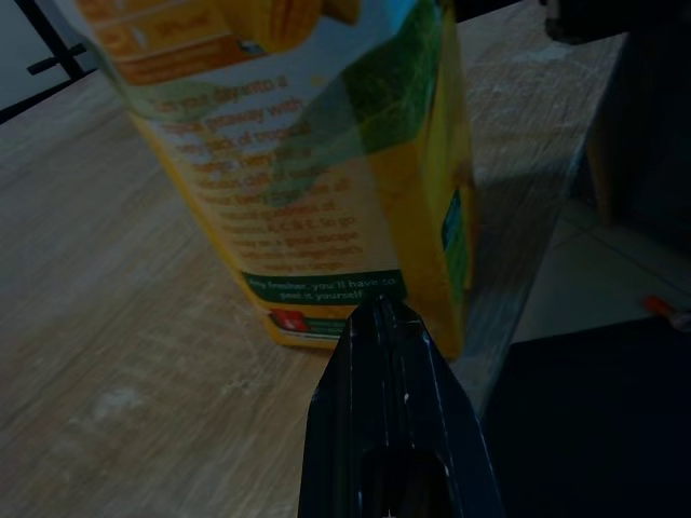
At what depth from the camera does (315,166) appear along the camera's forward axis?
0.284ft

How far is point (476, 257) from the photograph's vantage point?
0.16 m

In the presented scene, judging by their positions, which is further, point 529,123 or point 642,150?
point 642,150

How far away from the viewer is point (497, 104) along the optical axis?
0.24 m

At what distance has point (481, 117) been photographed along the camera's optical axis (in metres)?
0.24

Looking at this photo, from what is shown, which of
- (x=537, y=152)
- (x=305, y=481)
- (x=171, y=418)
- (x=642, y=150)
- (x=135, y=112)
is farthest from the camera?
(x=642, y=150)

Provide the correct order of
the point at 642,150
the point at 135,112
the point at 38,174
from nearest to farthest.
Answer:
the point at 135,112 < the point at 38,174 < the point at 642,150

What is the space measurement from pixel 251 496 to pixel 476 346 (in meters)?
0.08

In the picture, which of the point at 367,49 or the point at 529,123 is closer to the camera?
the point at 367,49

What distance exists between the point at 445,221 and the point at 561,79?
0.663 ft

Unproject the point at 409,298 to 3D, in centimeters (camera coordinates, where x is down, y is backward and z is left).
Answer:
(1.0, -10.4, -1.5)

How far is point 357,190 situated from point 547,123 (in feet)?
0.57

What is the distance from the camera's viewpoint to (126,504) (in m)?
0.13

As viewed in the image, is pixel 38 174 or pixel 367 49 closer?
pixel 367 49

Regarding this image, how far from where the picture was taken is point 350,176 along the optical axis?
0.09 m

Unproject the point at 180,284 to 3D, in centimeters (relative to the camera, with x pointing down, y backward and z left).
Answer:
(1.2, -20.2, 7.9)

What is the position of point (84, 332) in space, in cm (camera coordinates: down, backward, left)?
(3.5, -19.6, 12.2)

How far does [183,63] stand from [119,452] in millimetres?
131

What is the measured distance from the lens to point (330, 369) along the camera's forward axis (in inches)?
3.14

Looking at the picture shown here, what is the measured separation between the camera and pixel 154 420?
0.486 feet

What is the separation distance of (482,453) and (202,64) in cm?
8.1

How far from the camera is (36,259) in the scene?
0.849ft

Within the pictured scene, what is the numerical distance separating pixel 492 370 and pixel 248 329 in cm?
9.1
